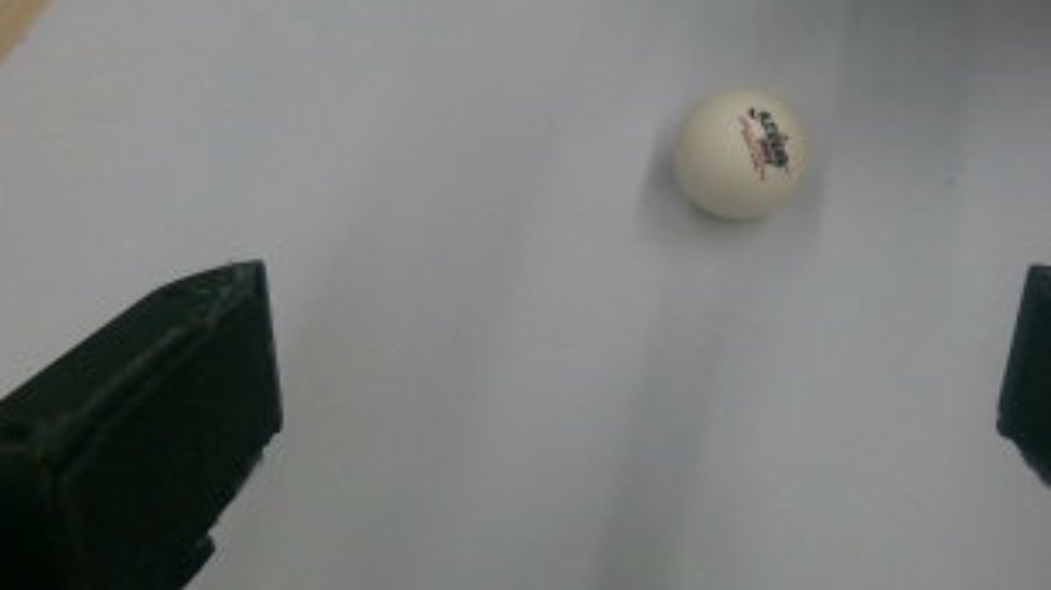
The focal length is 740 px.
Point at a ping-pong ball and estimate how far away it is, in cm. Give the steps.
Location: (742, 155)
Edges: (677, 153), (807, 153)
Span in the image = 807 - 677 = 130 px
Physical span ~ 3.7 cm
Distance from the camera = focal length * physical span / span in the image = 740 * 3.7 / 130 = 21.1 cm
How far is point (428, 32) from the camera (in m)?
0.29
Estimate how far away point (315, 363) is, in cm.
22.9
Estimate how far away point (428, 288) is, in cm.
23.8
